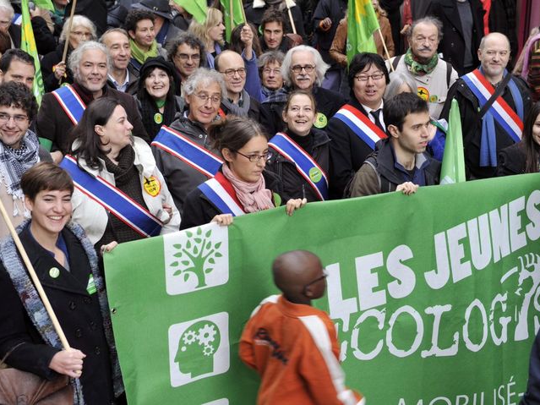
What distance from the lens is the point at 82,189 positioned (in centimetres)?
542

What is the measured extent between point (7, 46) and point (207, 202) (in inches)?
127

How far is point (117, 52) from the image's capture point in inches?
313

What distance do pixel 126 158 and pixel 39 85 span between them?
90.6 inches

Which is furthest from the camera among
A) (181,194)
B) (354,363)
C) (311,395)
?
(181,194)

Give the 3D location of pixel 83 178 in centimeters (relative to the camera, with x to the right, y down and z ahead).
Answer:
(-104, -13, 546)

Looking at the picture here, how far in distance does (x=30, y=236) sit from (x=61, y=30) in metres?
6.08

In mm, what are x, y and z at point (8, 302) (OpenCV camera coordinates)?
(-1187, 452, 4429)

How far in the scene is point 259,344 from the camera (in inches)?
170

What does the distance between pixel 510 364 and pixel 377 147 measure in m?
1.52

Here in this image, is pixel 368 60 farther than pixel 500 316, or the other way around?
pixel 368 60

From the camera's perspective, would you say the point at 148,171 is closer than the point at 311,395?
No

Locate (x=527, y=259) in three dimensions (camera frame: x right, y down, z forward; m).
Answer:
(1.51, 0.34, 5.71)

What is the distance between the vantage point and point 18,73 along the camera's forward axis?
6662 mm

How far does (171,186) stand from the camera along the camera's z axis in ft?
21.0

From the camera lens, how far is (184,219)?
5.32 meters

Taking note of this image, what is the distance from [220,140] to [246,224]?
65cm

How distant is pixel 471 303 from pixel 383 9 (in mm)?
6042

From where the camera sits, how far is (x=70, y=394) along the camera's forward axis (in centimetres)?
453

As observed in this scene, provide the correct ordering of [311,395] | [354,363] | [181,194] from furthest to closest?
[181,194] > [354,363] > [311,395]

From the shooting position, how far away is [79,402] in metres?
4.62

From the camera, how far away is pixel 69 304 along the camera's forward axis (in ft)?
15.1

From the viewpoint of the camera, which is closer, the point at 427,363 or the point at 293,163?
the point at 427,363
